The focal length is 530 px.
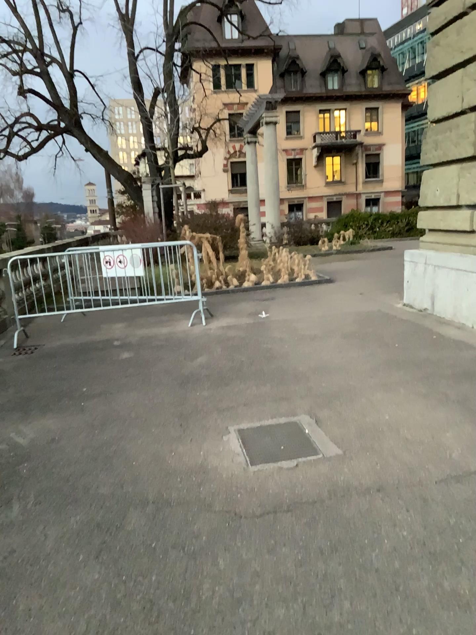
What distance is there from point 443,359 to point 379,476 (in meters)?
2.18

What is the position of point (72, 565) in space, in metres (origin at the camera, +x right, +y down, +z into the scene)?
(-0.71, 1.10, 2.28)

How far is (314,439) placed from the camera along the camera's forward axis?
3.29 meters

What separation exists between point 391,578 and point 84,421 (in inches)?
102

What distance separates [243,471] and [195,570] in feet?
2.78

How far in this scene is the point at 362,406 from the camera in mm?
3738

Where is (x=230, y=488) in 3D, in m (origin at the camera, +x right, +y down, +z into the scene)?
(-0.03, 0.94, 2.79)

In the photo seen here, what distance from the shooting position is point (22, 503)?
2852 millimetres

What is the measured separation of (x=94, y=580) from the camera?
217 cm

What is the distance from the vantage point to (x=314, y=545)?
225cm

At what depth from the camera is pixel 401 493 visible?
2584 mm

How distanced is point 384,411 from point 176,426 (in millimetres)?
1446

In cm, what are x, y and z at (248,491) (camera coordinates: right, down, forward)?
(6, 94, 275)

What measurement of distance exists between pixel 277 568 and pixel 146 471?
1.18m

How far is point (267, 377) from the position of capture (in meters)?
4.61

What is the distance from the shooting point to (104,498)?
2.82 meters

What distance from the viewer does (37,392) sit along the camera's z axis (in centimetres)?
477
